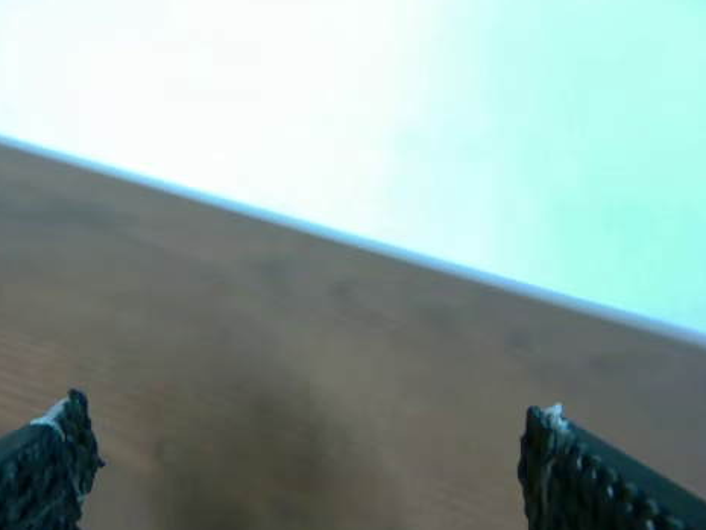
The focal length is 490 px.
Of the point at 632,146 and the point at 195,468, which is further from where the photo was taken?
the point at 632,146

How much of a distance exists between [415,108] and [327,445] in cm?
34.5

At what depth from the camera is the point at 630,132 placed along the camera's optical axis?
519 millimetres

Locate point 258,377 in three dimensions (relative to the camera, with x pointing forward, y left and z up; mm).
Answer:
(435, 85, -100)

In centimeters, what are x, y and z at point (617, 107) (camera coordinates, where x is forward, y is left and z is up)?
(50.5, -25.9, 15.6)

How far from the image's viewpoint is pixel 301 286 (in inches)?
21.35

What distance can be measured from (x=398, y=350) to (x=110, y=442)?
28.1cm

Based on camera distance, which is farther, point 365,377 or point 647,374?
point 647,374

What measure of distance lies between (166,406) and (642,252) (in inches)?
21.68

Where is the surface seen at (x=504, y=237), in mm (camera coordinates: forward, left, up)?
(606, -179, 33)

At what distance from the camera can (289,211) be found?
614 millimetres

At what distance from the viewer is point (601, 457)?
0.082m

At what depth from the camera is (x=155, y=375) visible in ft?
1.329

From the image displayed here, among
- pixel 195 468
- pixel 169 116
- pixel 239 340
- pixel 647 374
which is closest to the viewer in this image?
pixel 195 468

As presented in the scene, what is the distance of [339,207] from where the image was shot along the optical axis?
1.975 feet

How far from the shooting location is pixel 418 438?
1.435 feet

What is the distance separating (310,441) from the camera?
0.403 m

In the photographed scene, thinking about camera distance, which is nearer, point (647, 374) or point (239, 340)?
point (239, 340)

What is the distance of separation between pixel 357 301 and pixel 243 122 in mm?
239

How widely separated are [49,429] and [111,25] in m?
0.545

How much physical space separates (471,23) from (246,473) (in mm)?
443

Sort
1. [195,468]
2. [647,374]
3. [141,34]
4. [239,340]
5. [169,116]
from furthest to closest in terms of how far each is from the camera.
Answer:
[647,374] > [169,116] > [141,34] > [239,340] > [195,468]

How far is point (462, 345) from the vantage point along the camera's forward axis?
0.543 m
